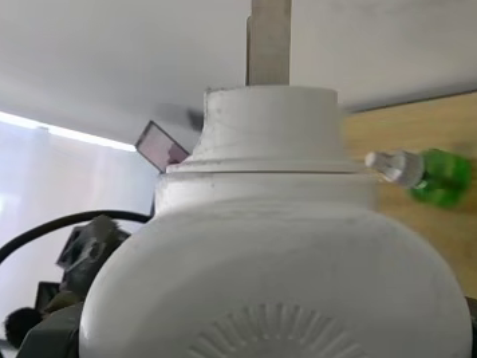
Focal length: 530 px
Q1. Assuming the axes x right, y down, z forward, what is the location of the bottle in inches relative to the camera?
A1. (6.8, -2.5, 16.2)

